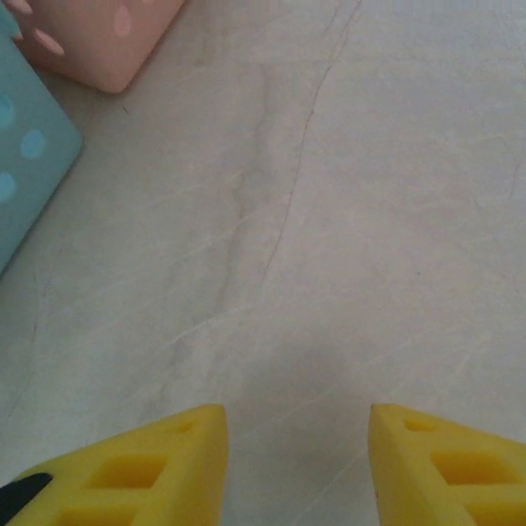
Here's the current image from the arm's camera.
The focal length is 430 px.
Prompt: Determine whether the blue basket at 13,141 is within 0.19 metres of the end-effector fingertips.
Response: Yes.

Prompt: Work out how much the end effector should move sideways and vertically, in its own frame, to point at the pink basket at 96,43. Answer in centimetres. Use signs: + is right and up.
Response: (-6, 8)

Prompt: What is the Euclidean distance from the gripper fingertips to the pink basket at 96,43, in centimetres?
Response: 12

